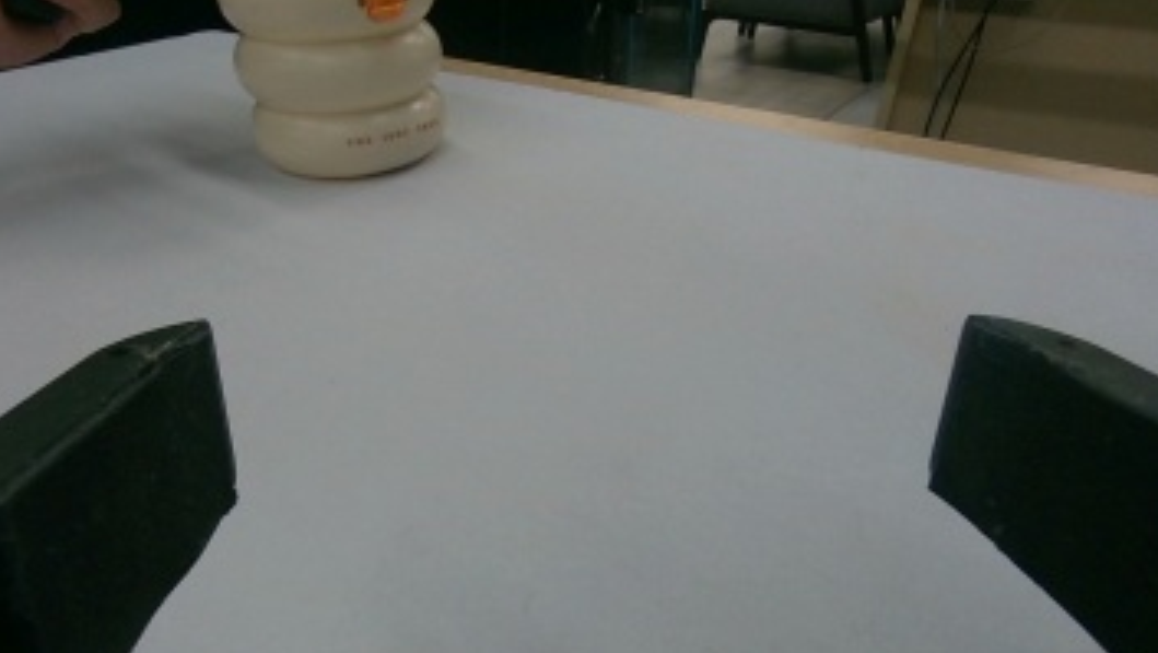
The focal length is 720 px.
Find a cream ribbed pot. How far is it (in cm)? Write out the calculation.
Location: (332, 67)
Opposite edges: (237, 72), (437, 72)
Span in pixels = 437 - 237 = 200 px
Physical span ≈ 9.7 cm
Distance from the camera = focal length · physical span / span in pixels = 720 · 9.7 / 200 = 34.9 cm
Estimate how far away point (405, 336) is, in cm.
24.7
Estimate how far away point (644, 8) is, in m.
1.663
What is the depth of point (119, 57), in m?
0.597
